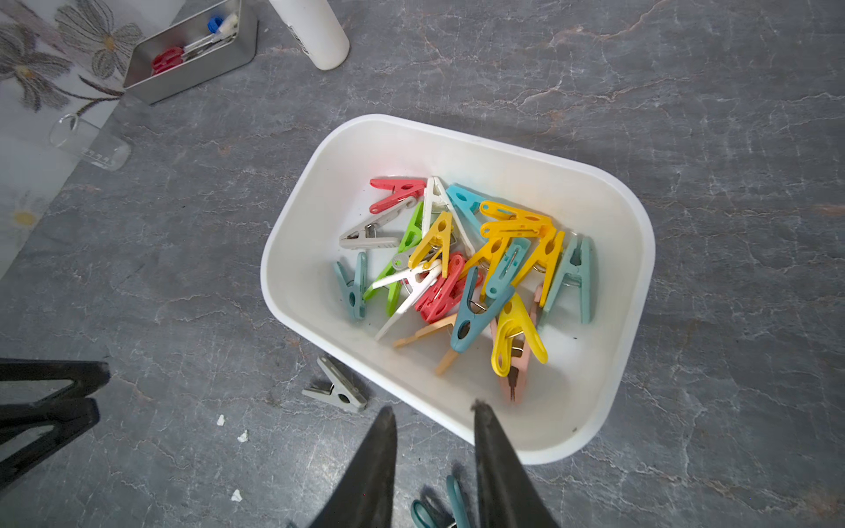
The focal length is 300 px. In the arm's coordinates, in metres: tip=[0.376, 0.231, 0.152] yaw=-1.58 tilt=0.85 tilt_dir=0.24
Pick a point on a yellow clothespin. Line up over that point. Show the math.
Yellow clothespin: pixel (515, 320)
Spot straight below the gripper: (479, 397)
Offset right in the image ~ 0.029 m
Offset up in the image ~ 0.047 m
Image right, in the arm's axes = (cos(yaw), sin(yaw)) = (cos(-1.58), sin(-1.58)) = (-0.009, -1.000)
Image up, in the arm's axes = (-sin(yaw), cos(yaw)) = (1.000, -0.009)
Move = offset right * image right + offset up * image up = 0.029 * (-0.009, -1.000) + 0.047 * (1.000, -0.009) = (0.047, -0.029) m
New position = tip + move = (0.376, 0.231) + (0.047, -0.029) = (0.423, 0.202) m
Length of the move = sqrt(0.047**2 + (-0.029)**2) = 0.055 m
Lined up before the move (within 0.02 m)? 0.055 >= 0.02, so no
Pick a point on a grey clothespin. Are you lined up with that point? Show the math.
Grey clothespin: pixel (341, 397)
Spot straight below the gripper: (479, 397)
Offset right in the image ~ -0.110 m
Offset up in the image ~ -0.002 m
Image right, in the arm's axes = (cos(yaw), sin(yaw)) = (cos(-1.58), sin(-1.58)) = (-0.009, -1.000)
Image up, in the arm's axes = (-sin(yaw), cos(yaw)) = (1.000, -0.009)
Move = offset right * image right + offset up * image up = -0.110 * (-0.009, -1.000) + (-0.002) * (1.000, -0.009) = (-0.001, 0.110) m
New position = tip + move = (0.376, 0.231) + (-0.001, 0.110) = (0.375, 0.341) m
Length of the move = sqrt((-0.001)**2 + 0.110**2) = 0.110 m
Lined up (within 0.02 m)? 0.110 >= 0.02, so no
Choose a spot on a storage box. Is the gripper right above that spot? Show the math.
Storage box: pixel (376, 145)
Spot straight below the gripper: (479, 397)
Offset right in the image ~ -0.072 m
Offset up in the image ~ 0.184 m
Image right, in the arm's axes = (cos(yaw), sin(yaw)) = (cos(-1.58), sin(-1.58)) = (-0.009, -1.000)
Image up, in the arm's axes = (-sin(yaw), cos(yaw)) = (1.000, -0.009)
Move = offset right * image right + offset up * image up = -0.072 * (-0.009, -1.000) + 0.184 * (1.000, -0.009) = (0.185, 0.070) m
New position = tip + move = (0.376, 0.231) + (0.185, 0.070) = (0.561, 0.301) m
Length of the move = sqrt(0.185**2 + 0.070**2) = 0.198 m
Lined up (within 0.02 m)? 0.198 >= 0.02, so no
